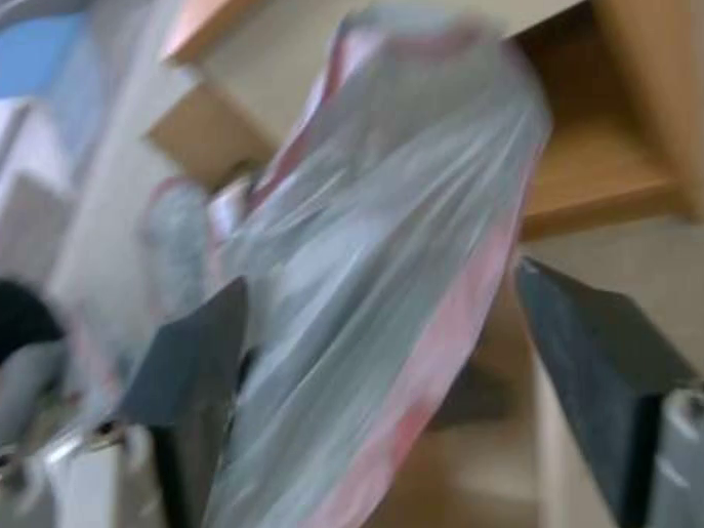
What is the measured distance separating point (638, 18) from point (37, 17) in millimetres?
4964

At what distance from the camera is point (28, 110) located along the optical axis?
4368mm

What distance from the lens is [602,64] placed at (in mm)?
611

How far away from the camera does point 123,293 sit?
63.59 inches

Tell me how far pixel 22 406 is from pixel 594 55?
5.282ft

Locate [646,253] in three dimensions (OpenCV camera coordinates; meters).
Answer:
(0.339, -0.009, 0.574)

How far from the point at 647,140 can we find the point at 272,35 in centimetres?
41.1

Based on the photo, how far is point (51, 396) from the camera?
1.537 meters

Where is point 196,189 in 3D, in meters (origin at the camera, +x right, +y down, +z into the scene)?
(-0.386, -0.140, 1.228)

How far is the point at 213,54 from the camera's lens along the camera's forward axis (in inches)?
20.56

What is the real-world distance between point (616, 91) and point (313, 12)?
1.215ft

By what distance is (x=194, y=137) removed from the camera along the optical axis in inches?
48.90

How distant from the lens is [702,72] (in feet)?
1.943

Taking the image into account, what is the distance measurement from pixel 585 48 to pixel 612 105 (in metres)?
0.083

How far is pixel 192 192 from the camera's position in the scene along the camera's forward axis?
1.227 metres

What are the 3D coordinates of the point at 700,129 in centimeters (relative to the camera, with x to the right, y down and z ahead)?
(39.5, -11.4, 56.1)

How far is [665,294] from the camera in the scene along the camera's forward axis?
1.796ft

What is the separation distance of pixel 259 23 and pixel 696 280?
19.63 inches
